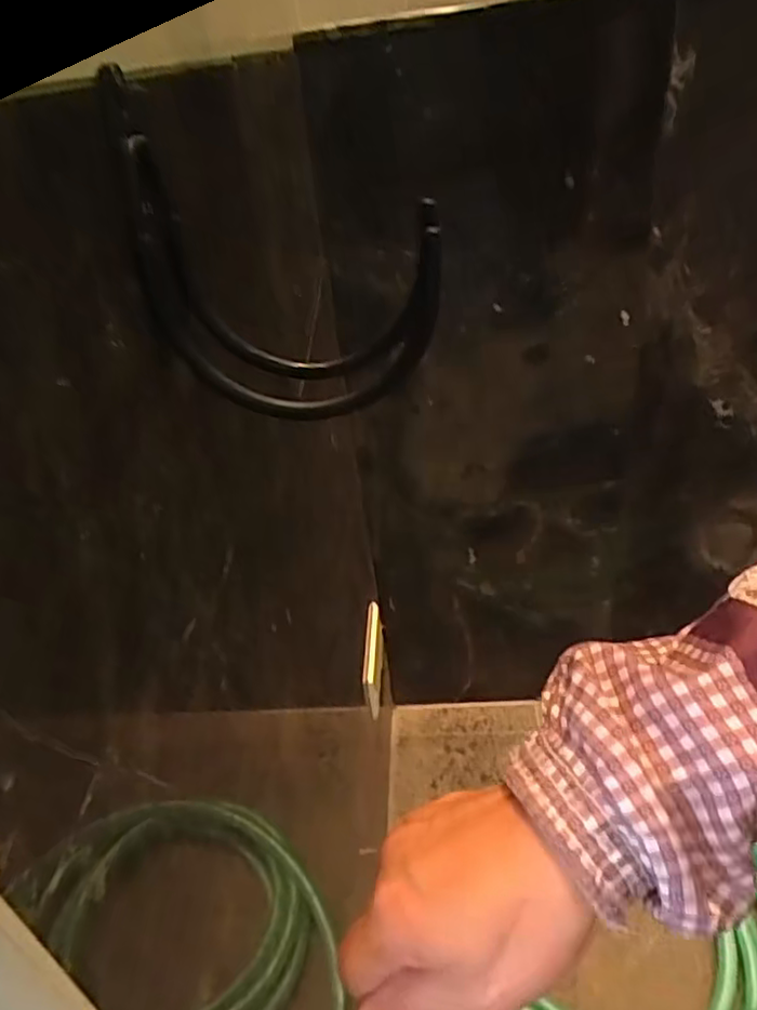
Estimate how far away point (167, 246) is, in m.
0.310
